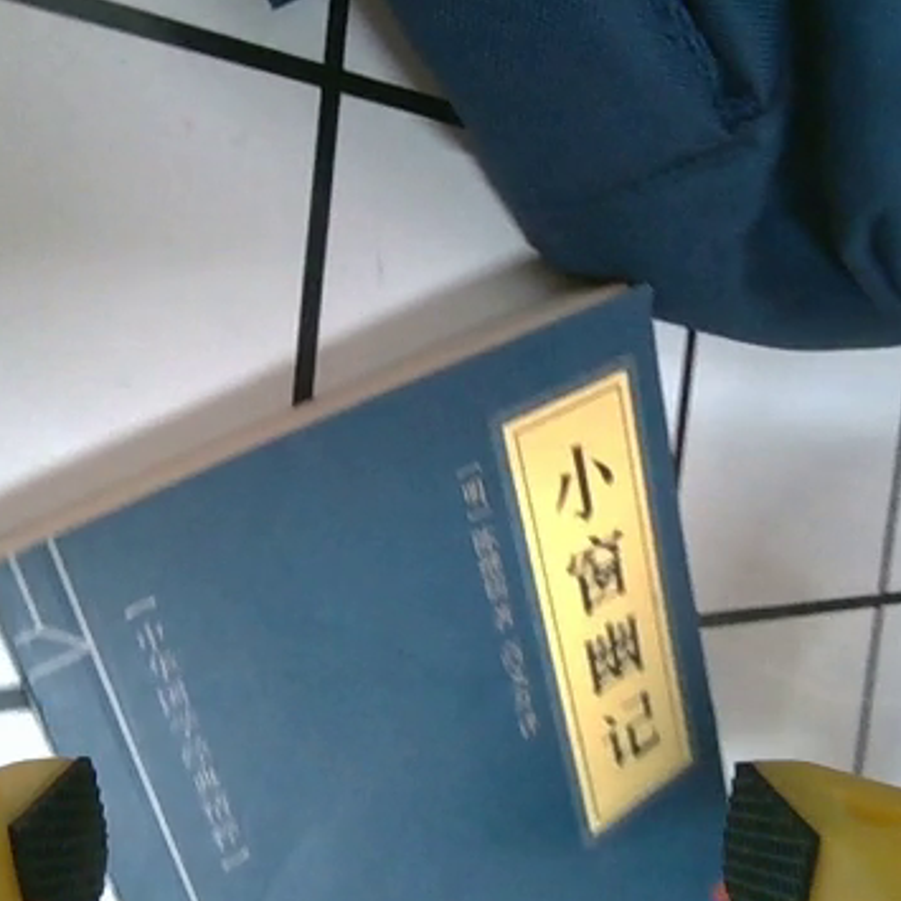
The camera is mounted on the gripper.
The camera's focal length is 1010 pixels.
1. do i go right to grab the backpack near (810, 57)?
Yes.
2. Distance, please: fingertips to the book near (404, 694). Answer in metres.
About 0.083 m.
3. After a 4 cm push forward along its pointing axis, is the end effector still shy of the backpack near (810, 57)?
Yes.
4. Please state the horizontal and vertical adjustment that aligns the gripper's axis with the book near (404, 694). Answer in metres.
Left 0.001 m, down 0.045 m.
